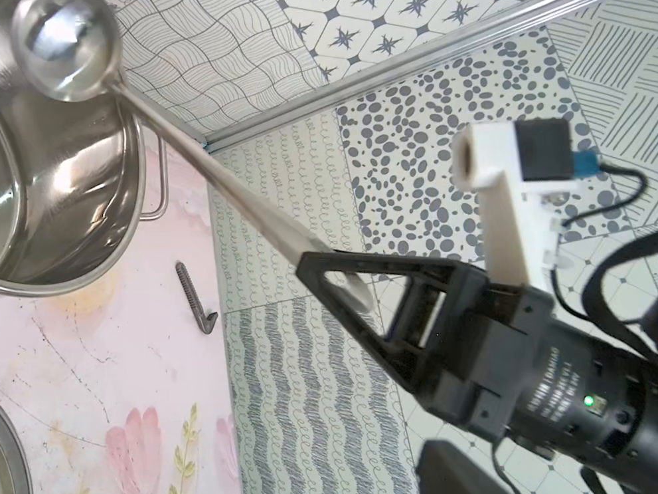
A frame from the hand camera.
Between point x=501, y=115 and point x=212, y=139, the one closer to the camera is point x=501, y=115.
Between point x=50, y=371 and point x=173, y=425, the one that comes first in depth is point x=50, y=371.
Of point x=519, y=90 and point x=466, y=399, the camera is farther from point x=519, y=90.
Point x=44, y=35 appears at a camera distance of 0.247 meters.
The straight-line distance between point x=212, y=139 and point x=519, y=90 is 0.553 meters.
